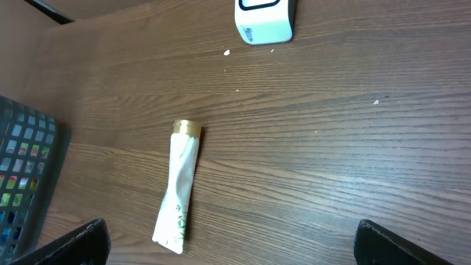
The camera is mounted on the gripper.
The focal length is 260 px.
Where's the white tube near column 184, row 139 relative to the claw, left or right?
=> Left.
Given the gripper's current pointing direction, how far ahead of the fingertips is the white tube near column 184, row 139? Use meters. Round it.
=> 0.31 m.
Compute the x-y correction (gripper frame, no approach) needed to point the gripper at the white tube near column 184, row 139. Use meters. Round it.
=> Left 0.08 m, down 0.10 m.
